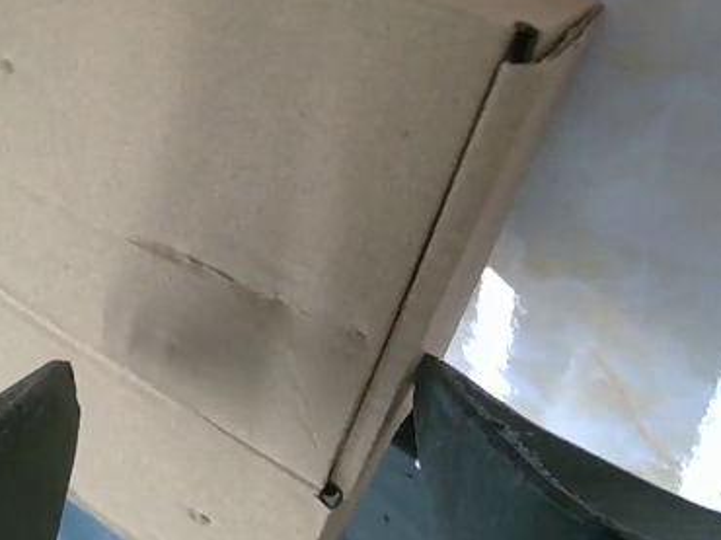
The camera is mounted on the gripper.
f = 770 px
the surface at (451, 416) depth estimate: 12.3 cm.
the surface at (451, 416) → the surface at (468, 371) length: 8.8 cm.
the surface at (577, 359) distance from lens: 18.2 cm.
the surface at (258, 310) or the surface at (108, 449) nearer camera: The surface at (258, 310).
lens-to-surface at (468, 371) distance: 21.0 cm.
depth at the surface at (556, 158): 16.2 cm.
range to the surface at (552, 209): 16.8 cm.
